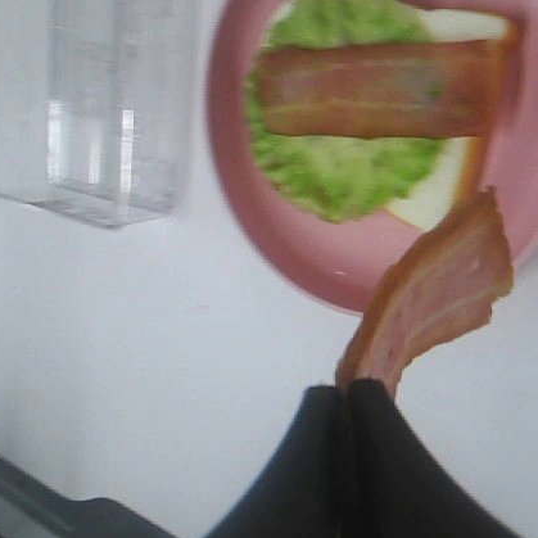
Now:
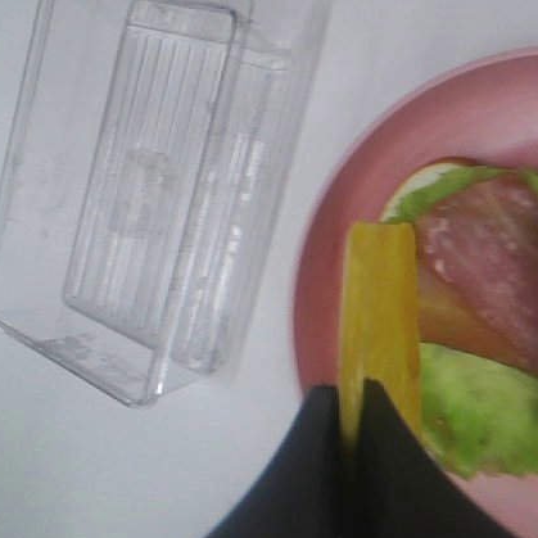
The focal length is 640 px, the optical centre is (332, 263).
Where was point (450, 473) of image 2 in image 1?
[328, 225]
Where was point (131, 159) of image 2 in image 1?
[79, 54]
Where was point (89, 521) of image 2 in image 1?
[98, 348]
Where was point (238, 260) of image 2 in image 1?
[171, 116]
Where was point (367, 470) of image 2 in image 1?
on the gripper
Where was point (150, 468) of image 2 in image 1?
[136, 294]
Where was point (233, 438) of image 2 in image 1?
[190, 255]
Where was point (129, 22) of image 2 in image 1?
out of view
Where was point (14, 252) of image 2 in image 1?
[1, 144]
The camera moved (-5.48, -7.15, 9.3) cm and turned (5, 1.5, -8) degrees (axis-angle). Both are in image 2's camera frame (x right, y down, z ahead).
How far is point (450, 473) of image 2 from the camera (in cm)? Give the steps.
Same point in image 1: (328, 225)
Lens distortion: small
Corrected for the turn = (328, 225) rotated by (-5, -1.5, 8) degrees = (313, 279)
Parallax in y = 279 - 473 = -194 px
Pixels from centre = 279 - 263 = 16 px
Depth = (focal length * move down - pixels from centre * move ahead) / parallax = (640 * (-7.15) - 16 * 9.3) / (-194) = (-4576 - 148.8) / (-194) = -4724.8 / (-194) = 24.4 cm
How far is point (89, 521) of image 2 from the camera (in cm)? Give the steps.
Same point in image 1: (98, 348)
Lens distortion: small
Corrected for the turn = (98, 348) rotated by (-5, -1.5, 8) degrees = (62, 371)
Parallax in y = 371 - 521 = -150 px
Pixels from centre = 371 - 263 = 108 px
Depth = (focal length * move down - pixels from centre * move ahead) / parallax = (640 * (-7.15) - 108 * 9.3) / (-150) = (-4576 - 1004.4) / (-150) = -5580.4 / (-150) = 37.2 cm
